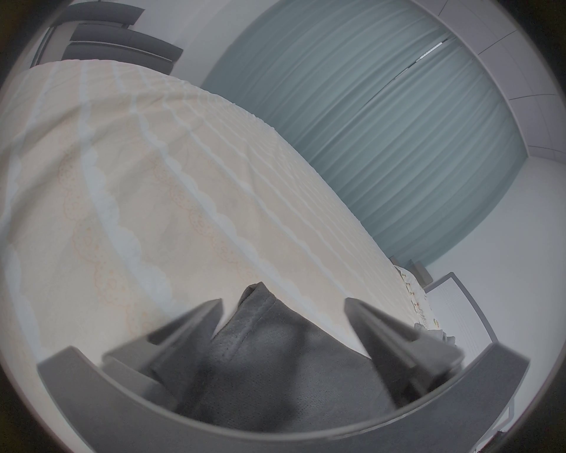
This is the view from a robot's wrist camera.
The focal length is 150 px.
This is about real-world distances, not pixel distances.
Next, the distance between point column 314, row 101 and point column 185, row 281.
About 159.1 cm apart.
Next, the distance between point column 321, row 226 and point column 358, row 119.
About 131.9 cm apart.
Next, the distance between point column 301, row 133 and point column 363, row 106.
About 61.0 cm apart.
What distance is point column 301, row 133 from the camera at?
About 126.4 cm.
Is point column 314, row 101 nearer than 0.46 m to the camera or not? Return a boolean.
false
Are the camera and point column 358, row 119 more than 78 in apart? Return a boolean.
false
